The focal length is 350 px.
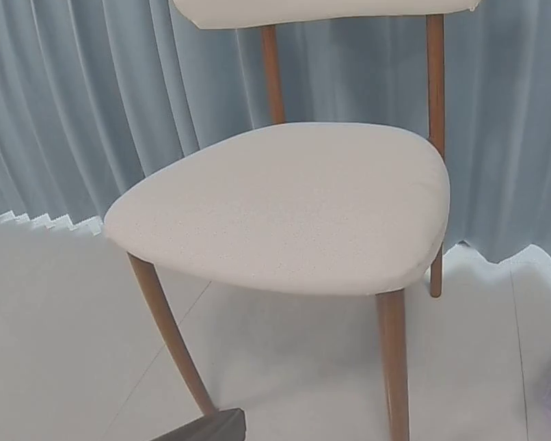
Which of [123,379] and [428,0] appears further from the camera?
[123,379]

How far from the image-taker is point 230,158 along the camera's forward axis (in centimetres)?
50.8

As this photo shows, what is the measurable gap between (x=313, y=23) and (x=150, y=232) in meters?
0.53

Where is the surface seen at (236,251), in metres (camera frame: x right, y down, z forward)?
(-0.034, 0.027, 0.318)

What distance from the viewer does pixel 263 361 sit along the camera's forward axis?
28.67 inches

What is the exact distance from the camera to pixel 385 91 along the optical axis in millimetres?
721

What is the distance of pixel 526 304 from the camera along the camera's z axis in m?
0.65

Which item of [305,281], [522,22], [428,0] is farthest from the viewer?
[522,22]

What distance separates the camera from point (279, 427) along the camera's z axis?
1.940 ft

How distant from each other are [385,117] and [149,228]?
56.9 centimetres

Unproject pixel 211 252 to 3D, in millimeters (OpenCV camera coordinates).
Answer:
(-58, 28, 328)

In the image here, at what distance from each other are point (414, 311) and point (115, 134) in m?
0.97

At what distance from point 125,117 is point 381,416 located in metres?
1.01

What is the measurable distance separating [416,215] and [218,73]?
649 mm

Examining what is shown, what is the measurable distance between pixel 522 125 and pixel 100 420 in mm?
1045

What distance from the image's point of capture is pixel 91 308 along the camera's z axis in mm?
994

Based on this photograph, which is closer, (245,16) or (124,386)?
(245,16)

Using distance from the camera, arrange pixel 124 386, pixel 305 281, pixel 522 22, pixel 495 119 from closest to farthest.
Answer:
pixel 305 281 < pixel 522 22 < pixel 495 119 < pixel 124 386

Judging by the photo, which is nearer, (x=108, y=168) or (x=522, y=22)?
(x=522, y=22)

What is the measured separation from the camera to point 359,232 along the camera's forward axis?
0.973ft

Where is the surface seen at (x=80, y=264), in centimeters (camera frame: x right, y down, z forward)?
(-66.8, 13.9, 119.9)

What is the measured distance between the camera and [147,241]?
14.73 inches

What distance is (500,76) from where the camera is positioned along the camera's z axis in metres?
0.56
